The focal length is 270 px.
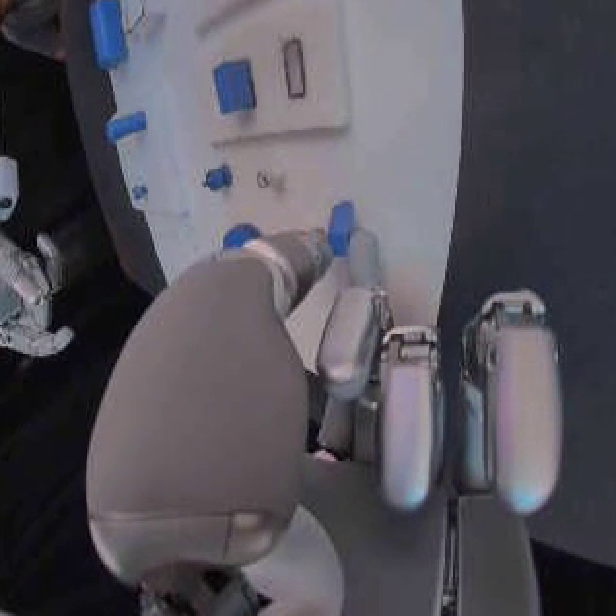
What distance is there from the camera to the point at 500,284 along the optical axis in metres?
0.110

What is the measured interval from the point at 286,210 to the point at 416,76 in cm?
10.3

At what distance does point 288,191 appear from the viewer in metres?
0.160

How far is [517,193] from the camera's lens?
88mm

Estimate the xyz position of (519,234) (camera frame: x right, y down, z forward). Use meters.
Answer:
(0.096, -0.027, 0.094)

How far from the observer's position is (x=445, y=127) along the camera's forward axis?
9.4 cm

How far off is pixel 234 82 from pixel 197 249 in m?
0.180

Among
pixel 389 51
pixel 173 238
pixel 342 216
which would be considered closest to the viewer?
pixel 389 51

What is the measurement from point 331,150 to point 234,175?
8.6 cm

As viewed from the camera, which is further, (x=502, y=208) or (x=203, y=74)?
(x=203, y=74)

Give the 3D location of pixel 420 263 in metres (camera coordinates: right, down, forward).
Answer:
(0.059, -0.019, 0.130)

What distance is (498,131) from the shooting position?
3.23 inches

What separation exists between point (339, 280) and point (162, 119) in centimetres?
20.4

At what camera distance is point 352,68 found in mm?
103

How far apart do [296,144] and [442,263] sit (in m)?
0.096

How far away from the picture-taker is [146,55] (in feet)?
0.577

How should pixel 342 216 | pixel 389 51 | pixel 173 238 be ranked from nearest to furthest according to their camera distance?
pixel 389 51 → pixel 342 216 → pixel 173 238

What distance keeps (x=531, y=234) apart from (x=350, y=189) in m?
0.092

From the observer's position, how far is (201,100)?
0.533ft

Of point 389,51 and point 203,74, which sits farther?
point 203,74

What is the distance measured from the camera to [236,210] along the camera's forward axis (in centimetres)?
19.9

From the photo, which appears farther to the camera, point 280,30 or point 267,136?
point 267,136

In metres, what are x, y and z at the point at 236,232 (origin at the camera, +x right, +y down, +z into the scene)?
(-0.055, -0.046, 0.193)
